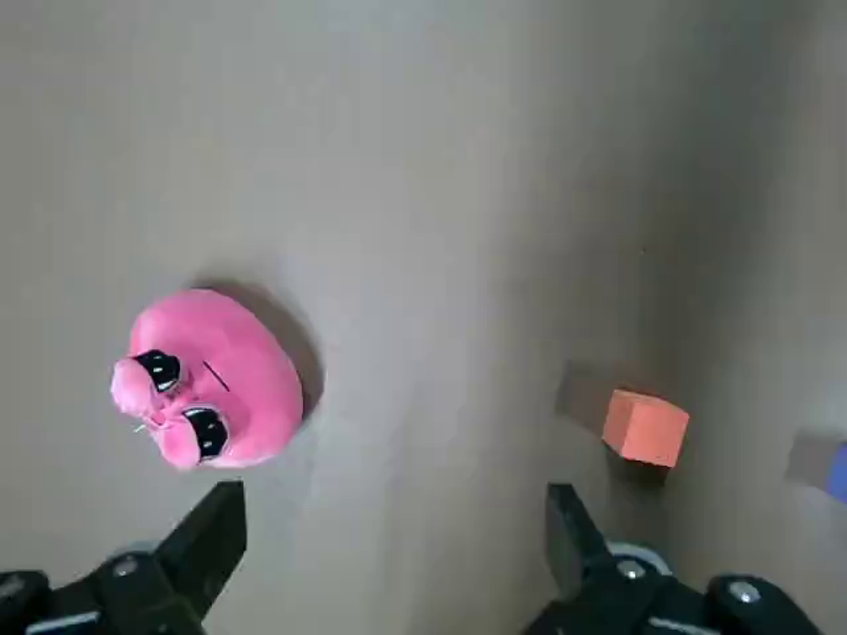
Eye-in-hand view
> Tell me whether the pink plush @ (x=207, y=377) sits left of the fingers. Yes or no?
Yes.
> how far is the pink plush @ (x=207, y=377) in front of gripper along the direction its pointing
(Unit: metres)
0.298
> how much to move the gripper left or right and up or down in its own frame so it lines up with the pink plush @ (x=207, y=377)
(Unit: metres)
left by 0.193 and down by 0.035
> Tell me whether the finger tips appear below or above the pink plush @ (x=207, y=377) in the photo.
Below.
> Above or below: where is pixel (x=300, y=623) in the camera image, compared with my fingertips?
Below.
